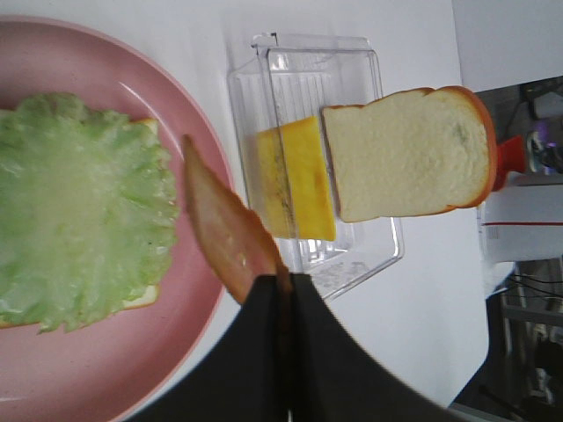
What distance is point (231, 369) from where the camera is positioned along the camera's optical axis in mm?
74

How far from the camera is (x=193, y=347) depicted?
0.255m

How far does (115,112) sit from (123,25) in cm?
7.0

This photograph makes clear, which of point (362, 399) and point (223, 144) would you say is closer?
point (362, 399)

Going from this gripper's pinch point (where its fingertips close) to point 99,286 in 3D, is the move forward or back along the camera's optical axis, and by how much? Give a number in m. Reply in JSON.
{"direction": "forward", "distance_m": 0.100}

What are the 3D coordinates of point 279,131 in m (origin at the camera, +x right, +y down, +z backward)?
(0.000, -0.040, -0.288)

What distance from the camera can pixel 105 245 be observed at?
22.5 cm

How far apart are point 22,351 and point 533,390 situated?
308.3 centimetres

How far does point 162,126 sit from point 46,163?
75 mm

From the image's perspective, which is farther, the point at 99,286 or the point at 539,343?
the point at 539,343

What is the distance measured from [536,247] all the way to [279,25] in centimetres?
151.9

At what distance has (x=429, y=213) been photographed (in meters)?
0.342

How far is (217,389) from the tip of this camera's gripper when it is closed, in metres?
0.054

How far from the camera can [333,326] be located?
8.9cm

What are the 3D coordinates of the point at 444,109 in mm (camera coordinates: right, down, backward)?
(121, -61, -322)

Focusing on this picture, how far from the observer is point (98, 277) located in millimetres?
221

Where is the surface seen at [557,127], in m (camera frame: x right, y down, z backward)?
(1.885, -0.434, -2.978)

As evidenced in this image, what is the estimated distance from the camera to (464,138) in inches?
12.48

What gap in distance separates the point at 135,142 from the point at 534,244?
64.32 inches

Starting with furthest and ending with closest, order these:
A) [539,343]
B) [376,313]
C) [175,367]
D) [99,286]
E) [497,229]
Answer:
[539,343], [497,229], [376,313], [175,367], [99,286]

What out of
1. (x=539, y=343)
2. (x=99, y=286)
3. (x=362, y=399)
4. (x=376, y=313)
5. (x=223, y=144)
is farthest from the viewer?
(x=539, y=343)

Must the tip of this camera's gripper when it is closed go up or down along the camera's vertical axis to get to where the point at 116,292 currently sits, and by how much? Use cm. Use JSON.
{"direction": "down", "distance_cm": 2.1}

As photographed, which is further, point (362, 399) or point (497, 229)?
point (497, 229)

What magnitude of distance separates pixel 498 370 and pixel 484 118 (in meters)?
2.536

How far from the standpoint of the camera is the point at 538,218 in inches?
58.48

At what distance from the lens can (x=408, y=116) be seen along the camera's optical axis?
0.338m

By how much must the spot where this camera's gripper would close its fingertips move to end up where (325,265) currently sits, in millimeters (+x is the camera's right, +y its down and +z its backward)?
(39, 33, -257)
